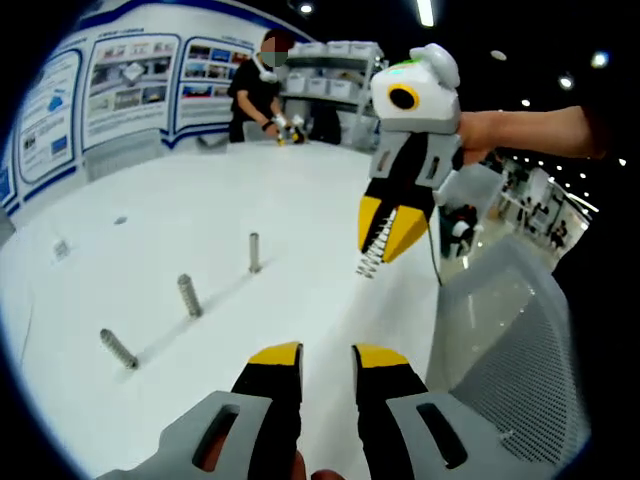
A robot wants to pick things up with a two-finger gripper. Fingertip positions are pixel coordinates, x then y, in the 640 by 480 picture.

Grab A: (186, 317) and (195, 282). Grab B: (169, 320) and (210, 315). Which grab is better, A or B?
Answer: A

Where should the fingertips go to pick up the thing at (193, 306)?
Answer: [[184, 320], [195, 279]]

